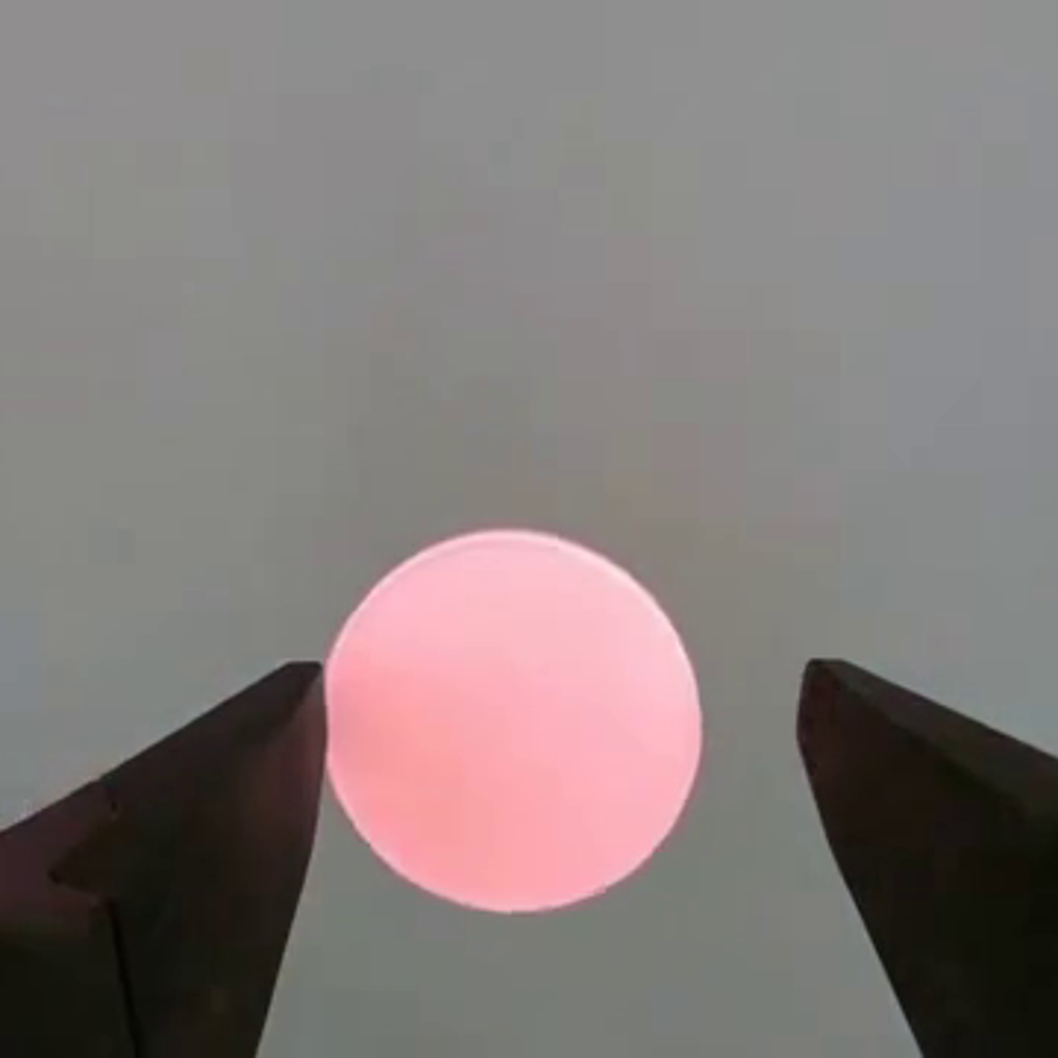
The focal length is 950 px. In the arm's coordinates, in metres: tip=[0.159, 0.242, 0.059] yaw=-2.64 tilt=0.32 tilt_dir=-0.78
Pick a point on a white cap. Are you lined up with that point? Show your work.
White cap: pixel (515, 721)
Spot straight below the gripper: (561, 695)
Gap right in the image ≈ -0.005 m
Gap up in the image ≈ -0.002 m
Image right, in the arm's axes = (cos(yaw), sin(yaw)) = (cos(-2.64), sin(-2.64)) = (-0.877, -0.481)
Image up, in the arm's axes = (-sin(yaw), cos(yaw)) = (0.481, -0.877)
Move = gap right × image right + gap up × image up = -0.005 × (-0.877, -0.481) + (-0.002) × (0.481, -0.877) = (0.003, 0.004) m
New position = tip + move = (0.159, 0.242) + (0.003, 0.004) = (0.162, 0.246) m
Distance to move = √(0.003² + 0.004²) = 0.005 m
Lined up (within 0.02 m)? 0.005 < 0.02, so yes
